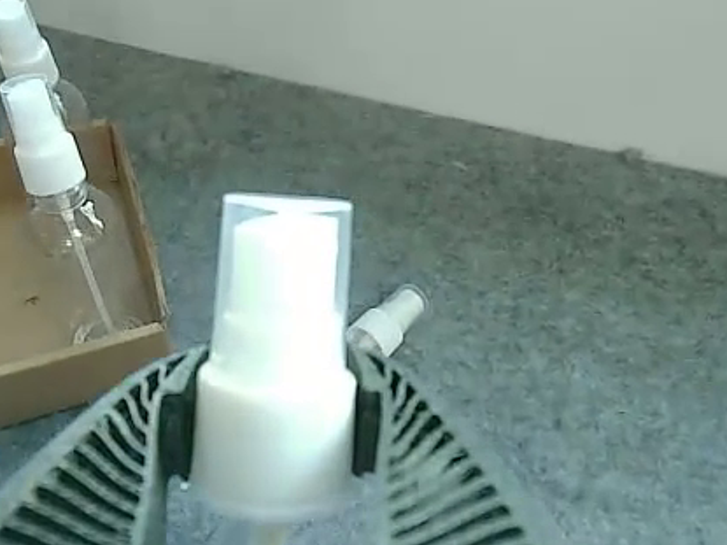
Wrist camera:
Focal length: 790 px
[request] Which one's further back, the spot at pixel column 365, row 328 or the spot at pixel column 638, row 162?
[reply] The spot at pixel column 638, row 162 is deeper.
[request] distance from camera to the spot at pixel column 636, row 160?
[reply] The depth is 483 millimetres.
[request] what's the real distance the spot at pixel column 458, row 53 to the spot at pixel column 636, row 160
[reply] roughly 125 millimetres
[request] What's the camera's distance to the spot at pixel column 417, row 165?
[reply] The spot at pixel column 417, row 165 sits about 471 millimetres away.
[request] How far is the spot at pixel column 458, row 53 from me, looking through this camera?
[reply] I'd estimate 470 millimetres.
